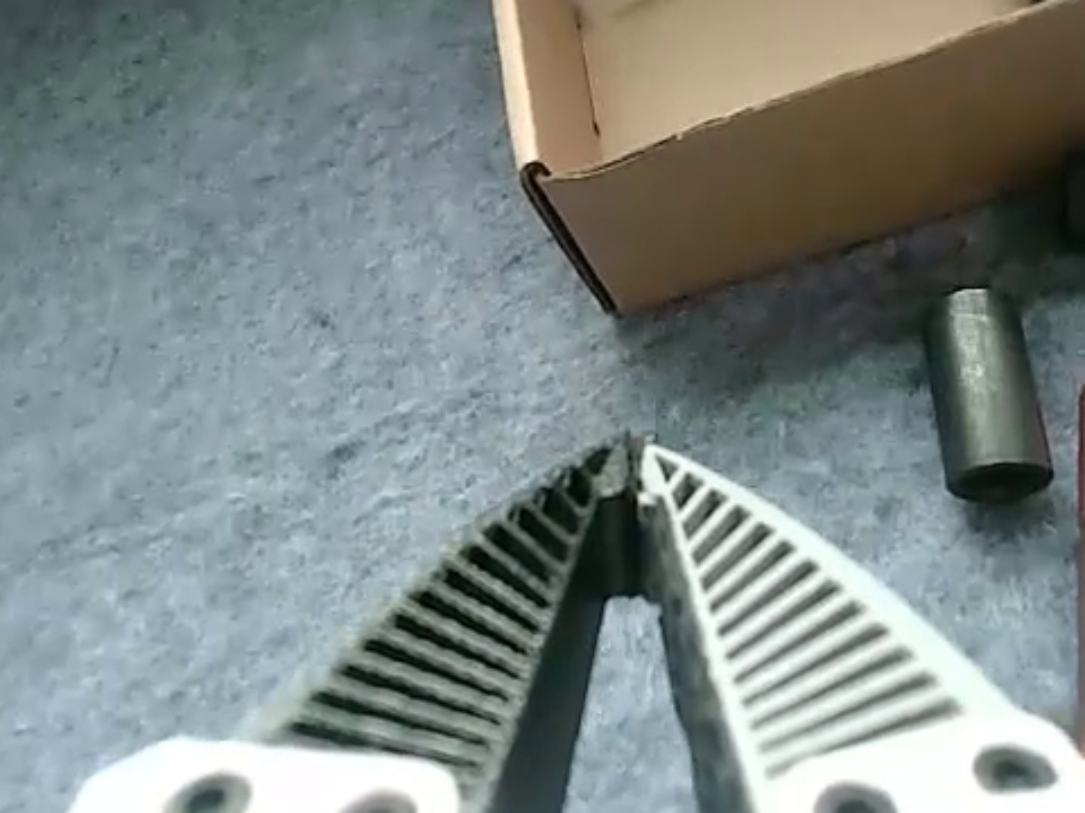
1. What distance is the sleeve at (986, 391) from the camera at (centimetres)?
17.3 cm
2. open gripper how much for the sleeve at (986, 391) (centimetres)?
1.7 cm
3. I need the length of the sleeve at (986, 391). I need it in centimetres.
3.7 cm
